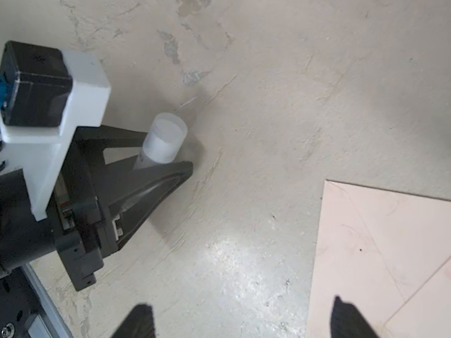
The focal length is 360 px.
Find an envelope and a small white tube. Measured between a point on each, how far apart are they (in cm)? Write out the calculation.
Envelope: pixel (416, 258), depth ≈ 21.7 cm
Small white tube: pixel (169, 130), depth ≈ 26.5 cm
Gap across the image ≈ 17.5 cm
Depth gap = 26.5 − 21.7 = 4.8 cm
Total distance = √(gap across the image² + depth gap²) = √(17.5² + 4.8²) = 18.1 cm
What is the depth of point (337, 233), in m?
0.24
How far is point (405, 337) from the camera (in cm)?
21.3
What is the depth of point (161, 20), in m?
0.34
